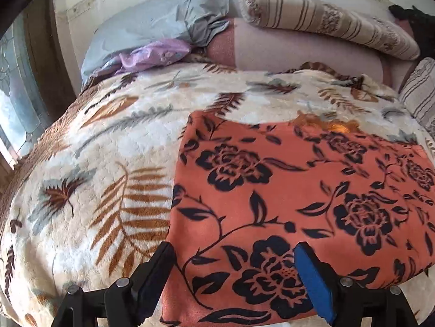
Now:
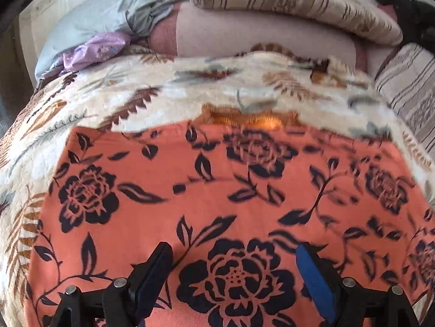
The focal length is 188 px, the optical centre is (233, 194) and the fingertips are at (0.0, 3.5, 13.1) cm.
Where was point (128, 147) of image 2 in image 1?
[252, 134]
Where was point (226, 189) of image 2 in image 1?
[338, 167]
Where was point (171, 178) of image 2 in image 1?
[302, 158]
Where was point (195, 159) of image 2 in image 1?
[312, 147]
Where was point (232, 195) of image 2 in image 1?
[342, 170]
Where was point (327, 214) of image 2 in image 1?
[392, 185]
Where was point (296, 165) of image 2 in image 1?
[368, 157]
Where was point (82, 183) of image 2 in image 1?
[224, 156]
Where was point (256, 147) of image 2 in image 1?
[343, 143]
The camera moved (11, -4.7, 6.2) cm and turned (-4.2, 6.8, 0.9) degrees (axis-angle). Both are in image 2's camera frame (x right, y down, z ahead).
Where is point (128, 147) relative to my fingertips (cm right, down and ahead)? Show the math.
In image 1: (252, 134)
Lens distortion: too large to triangulate
Depth ≈ 17.8 cm
Right of the camera ≈ -11.5 cm
Down from the camera ≈ -5.2 cm
From the fingertips = (right, down, depth) − fingertips = (-11.5, -5.2, 17.8) − (0.0, 3.5, 13.1) = (-11.5, -8.7, 4.7) cm
Would the fingertips close on that exact spot? no
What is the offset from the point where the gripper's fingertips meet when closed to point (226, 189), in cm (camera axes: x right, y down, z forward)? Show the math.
In image 1: (338, 167)
Lens distortion: too large to triangulate
Depth ≈ 15.4 cm
Right of the camera = (x − centre x) × depth ÷ focal length = (226 − 233) × 15.4 ÷ 188 = -0.6 cm
Down from the camera = (y − centre y) × depth ÷ focal length = (189 − 194) × 15.4 ÷ 188 = -0.4 cm
From the fingertips = (right, down, depth) − fingertips = (-0.6, -0.4, 15.4) − (0.0, 3.5, 13.1) = (-0.6, -3.9, 2.3) cm
Would the fingertips close on that exact spot? no
